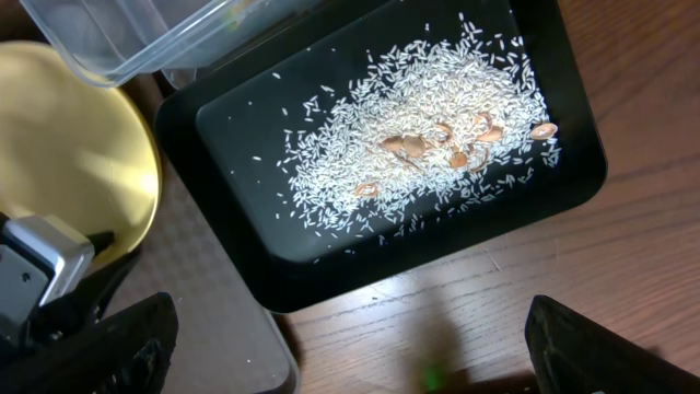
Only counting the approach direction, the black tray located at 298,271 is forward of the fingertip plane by 188 millimeters.
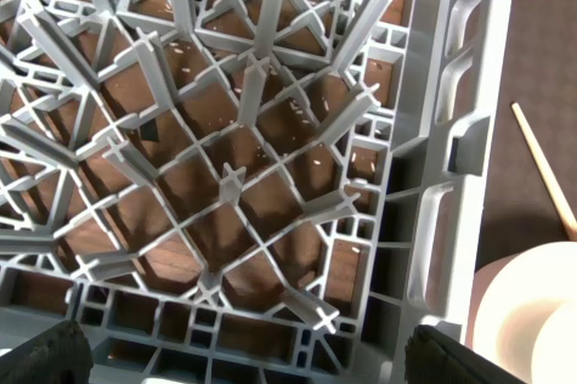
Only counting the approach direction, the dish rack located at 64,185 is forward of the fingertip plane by 158 millimeters.
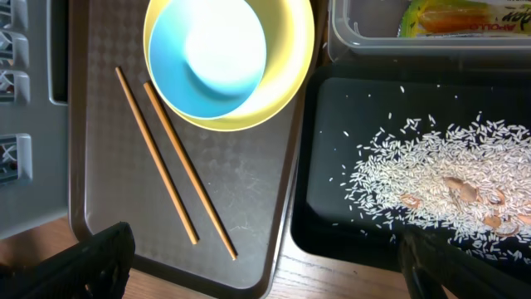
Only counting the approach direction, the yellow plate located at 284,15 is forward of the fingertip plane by 228 millimeters.
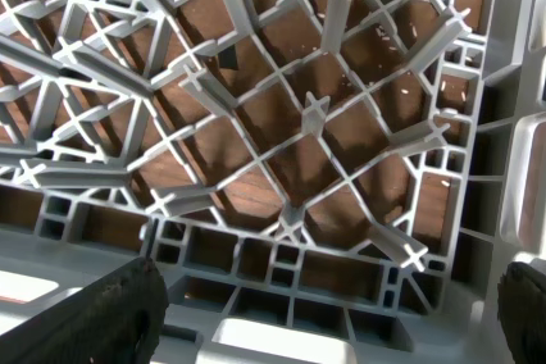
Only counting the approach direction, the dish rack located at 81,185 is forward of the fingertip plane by 95 millimeters.
